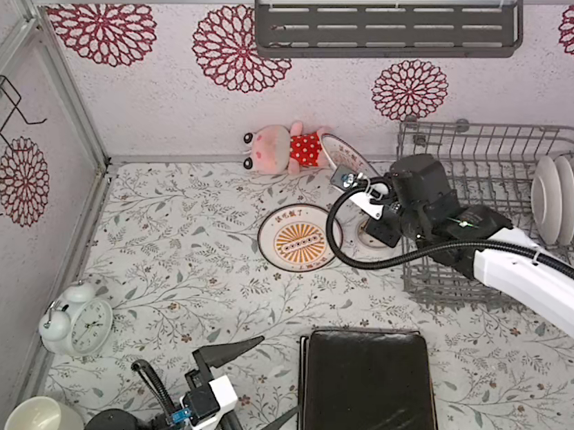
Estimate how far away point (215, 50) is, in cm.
105.8
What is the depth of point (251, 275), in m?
1.04
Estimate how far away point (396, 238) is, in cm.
77.3
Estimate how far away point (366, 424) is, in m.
0.80
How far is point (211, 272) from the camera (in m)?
1.04
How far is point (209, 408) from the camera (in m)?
0.52
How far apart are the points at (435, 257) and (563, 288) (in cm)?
15.1
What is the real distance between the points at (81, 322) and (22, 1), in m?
0.59
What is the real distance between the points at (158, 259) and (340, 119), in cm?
51.6
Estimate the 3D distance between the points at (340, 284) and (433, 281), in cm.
18.4
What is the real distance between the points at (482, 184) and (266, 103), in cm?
52.8
